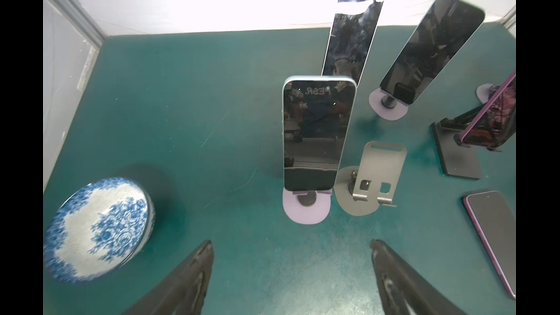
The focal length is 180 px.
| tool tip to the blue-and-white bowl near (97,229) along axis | 124 millimeters. |
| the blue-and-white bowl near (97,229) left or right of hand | Left. |
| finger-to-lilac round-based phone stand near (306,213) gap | 208 millimeters. |
